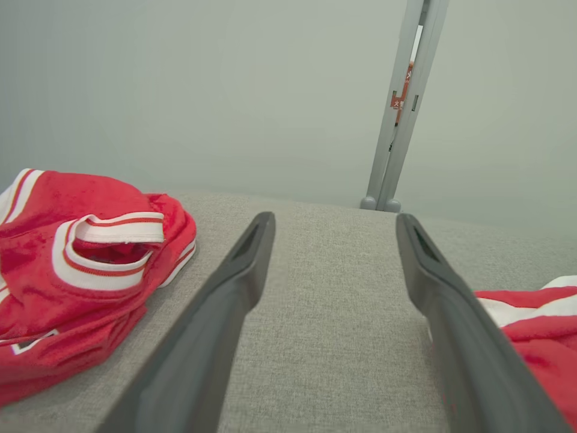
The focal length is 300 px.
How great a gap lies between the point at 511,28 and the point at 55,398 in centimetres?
82.7

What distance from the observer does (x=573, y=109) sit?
57.3 centimetres

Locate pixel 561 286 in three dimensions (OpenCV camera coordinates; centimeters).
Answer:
(27.7, 7.3, 26.4)

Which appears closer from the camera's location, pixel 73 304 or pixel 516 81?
pixel 73 304

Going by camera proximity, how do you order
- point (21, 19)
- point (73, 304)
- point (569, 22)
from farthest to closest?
point (21, 19)
point (569, 22)
point (73, 304)

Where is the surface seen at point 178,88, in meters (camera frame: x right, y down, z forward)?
(-0.230, -0.271, 0.640)

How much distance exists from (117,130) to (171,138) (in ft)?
0.393

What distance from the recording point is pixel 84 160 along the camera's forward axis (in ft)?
2.440

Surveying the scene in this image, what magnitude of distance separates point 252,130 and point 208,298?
25.24 inches

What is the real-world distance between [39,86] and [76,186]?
1.916 ft

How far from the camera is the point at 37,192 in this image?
0.817 feet

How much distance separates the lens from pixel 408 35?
0.546 m

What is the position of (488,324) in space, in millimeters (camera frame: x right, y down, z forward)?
(45, 24, 61)

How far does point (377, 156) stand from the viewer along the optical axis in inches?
26.79

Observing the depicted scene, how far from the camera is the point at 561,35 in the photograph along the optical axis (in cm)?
50.6

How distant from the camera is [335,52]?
57.6 centimetres

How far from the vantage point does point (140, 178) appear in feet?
2.485

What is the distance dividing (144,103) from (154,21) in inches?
6.42

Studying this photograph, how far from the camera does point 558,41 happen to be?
512 millimetres

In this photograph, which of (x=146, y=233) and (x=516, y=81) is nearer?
(x=146, y=233)

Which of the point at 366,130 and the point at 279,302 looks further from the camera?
the point at 366,130

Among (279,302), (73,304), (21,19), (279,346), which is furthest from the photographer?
(21,19)

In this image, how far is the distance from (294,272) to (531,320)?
0.679 ft
